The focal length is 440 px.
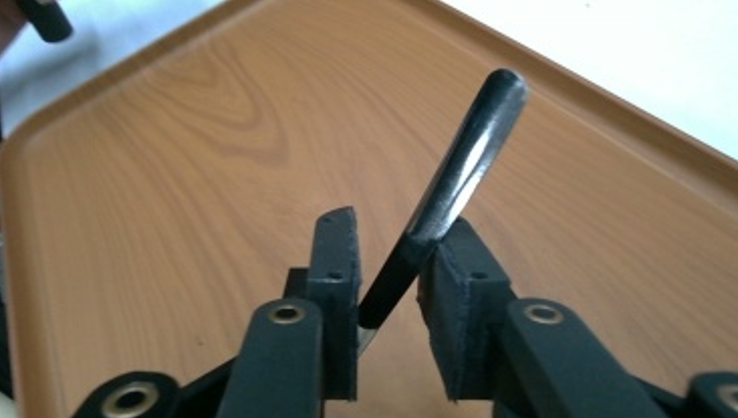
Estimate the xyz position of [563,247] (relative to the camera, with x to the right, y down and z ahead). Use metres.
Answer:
(0.071, 0.014, 0.163)

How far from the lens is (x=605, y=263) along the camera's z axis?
6.17 inches

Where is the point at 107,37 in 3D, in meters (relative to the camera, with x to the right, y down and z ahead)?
(-0.209, -0.138, 0.342)

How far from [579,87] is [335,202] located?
11.8cm

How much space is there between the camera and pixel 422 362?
150 millimetres

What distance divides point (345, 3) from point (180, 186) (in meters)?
0.162

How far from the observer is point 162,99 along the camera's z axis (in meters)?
0.273

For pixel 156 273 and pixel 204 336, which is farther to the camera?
pixel 156 273

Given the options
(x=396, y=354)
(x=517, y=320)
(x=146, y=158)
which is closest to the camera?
(x=517, y=320)

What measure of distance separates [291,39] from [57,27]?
18.4cm

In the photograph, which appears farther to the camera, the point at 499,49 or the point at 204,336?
the point at 499,49

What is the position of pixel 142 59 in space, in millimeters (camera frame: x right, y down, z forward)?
(-157, -103, 297)

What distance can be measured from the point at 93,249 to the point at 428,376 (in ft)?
0.576

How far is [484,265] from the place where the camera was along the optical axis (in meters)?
0.081

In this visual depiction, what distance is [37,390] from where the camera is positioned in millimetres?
171

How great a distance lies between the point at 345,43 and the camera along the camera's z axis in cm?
26.4

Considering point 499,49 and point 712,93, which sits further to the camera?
point 499,49

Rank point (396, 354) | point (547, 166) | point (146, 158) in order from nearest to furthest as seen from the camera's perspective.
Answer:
point (396, 354) < point (547, 166) < point (146, 158)

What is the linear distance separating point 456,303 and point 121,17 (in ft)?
1.302

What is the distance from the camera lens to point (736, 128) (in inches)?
7.07

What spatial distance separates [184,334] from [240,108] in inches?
5.24

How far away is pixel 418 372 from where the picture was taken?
14.8 cm

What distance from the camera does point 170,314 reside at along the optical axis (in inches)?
7.16
